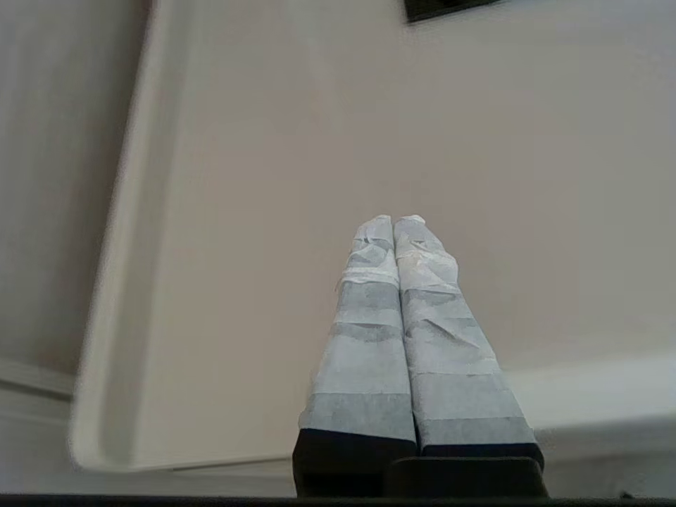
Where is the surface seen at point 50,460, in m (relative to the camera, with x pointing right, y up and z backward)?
(-0.184, -0.133, -0.295)

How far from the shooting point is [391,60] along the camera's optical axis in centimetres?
33.5

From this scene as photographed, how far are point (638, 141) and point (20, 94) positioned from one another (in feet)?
1.327

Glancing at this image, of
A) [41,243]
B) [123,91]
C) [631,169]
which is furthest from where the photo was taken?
[123,91]

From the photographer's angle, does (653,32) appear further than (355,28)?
No

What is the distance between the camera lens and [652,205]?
23.9 centimetres

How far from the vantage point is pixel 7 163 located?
31.3 centimetres

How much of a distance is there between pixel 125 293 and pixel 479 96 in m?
0.264

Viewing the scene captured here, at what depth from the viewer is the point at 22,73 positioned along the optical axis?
1.083 ft

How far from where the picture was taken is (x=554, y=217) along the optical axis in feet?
0.831

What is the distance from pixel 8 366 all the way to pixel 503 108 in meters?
0.346

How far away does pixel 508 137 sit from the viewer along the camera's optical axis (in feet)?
0.926

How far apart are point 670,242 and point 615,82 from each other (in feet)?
0.355

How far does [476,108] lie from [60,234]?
0.309m

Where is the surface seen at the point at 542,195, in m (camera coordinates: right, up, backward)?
(0.119, 0.034, -0.261)

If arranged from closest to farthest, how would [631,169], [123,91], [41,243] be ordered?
1. [631,169]
2. [41,243]
3. [123,91]

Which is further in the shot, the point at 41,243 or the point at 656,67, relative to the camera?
the point at 41,243

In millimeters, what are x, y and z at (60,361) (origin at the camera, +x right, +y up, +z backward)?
(-195, -76, -325)

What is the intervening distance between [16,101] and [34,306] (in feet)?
0.469

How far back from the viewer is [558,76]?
287 millimetres

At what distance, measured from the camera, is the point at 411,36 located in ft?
1.106

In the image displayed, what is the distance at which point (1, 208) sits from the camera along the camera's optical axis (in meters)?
0.305

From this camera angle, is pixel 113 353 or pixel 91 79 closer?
pixel 113 353
